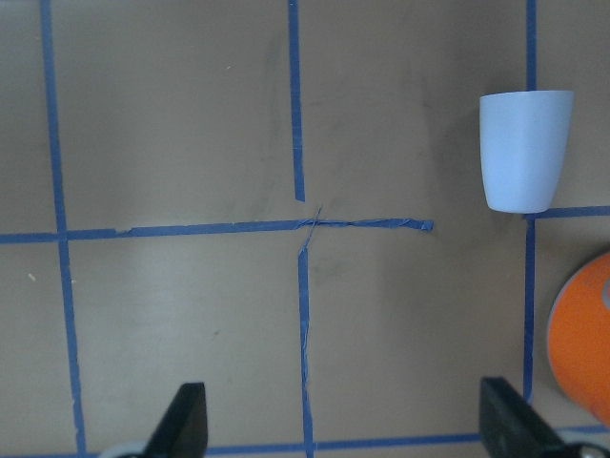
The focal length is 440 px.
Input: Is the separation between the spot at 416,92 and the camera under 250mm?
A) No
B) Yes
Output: A
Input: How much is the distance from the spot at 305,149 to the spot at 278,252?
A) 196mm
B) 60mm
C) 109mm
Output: C
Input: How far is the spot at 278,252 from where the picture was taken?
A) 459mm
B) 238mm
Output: A
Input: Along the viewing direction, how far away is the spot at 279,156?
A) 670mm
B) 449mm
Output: B
